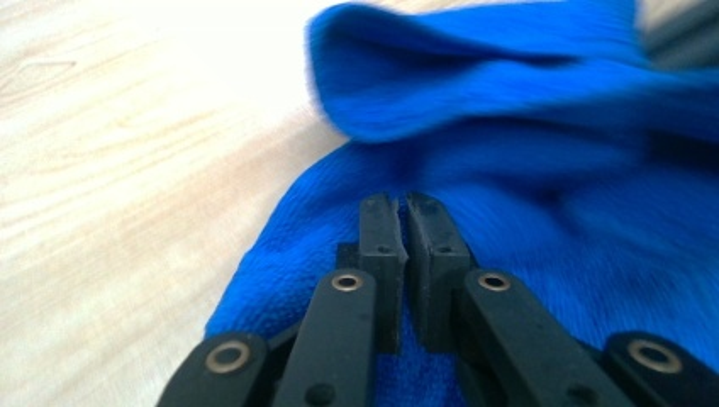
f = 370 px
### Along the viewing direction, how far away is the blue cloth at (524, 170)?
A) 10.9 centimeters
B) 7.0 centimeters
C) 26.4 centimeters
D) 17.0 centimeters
A

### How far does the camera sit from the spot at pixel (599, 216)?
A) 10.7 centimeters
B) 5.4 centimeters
A

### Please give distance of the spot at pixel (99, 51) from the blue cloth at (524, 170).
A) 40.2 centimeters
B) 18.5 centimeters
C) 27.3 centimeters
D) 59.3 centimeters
B

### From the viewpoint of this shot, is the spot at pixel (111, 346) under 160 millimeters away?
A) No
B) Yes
B

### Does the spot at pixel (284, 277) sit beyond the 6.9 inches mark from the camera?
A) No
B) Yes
A

